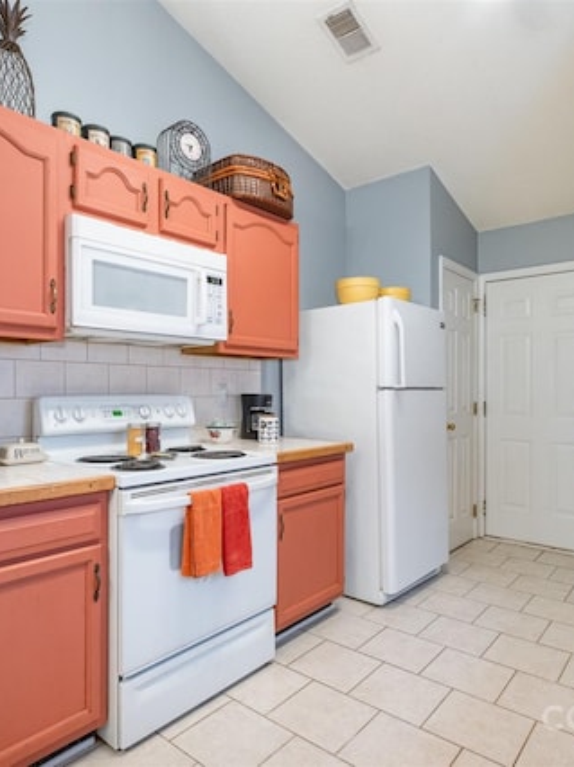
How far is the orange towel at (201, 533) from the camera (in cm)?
180.7
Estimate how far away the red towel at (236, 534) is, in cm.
193.8
